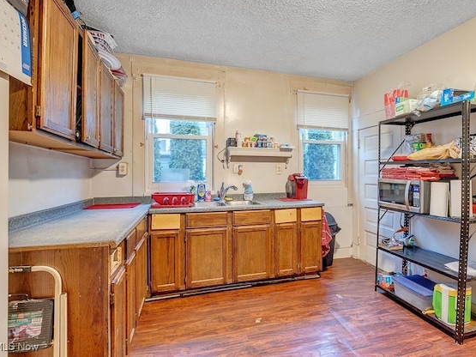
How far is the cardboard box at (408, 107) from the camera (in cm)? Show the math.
Endpoints: (395, 108), (417, 104)
True size ≈ 19.8 cm
Apparent size = √((417 - 395)² + (108 - 104)²) = 22 px
Focal length ≈ 280 px
Depth = focal length × true size / apparent size = 280 × 19.8 / 22 = 252.0 cm
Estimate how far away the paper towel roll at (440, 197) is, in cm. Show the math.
Endpoints: (440, 181), (438, 216)
True size ≈ 26.9 cm
Apparent size = √((440 - 438)² + (216 - 181)²) = 35 px
Depth = focal length × true size / apparent size = 280 × 26.9 / 35 = 215.2 cm
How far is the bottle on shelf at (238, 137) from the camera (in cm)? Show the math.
Endpoints: (237, 130), (239, 147)
True size ≈ 20.6 cm
Apparent size = √((239 - 237)² + (147 - 130)²) = 17 px
Depth = focal length × true size / apparent size = 280 × 20.6 / 17 = 339.3 cm
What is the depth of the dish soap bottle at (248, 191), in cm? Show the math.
Endpoints: (247, 180), (248, 200)
True size ≈ 24.4 cm
Apparent size = √((248 - 247)² + (200 - 180)²) = 20 px
Depth = focal length × true size / apparent size = 280 × 24.4 / 20 = 341.6 cm
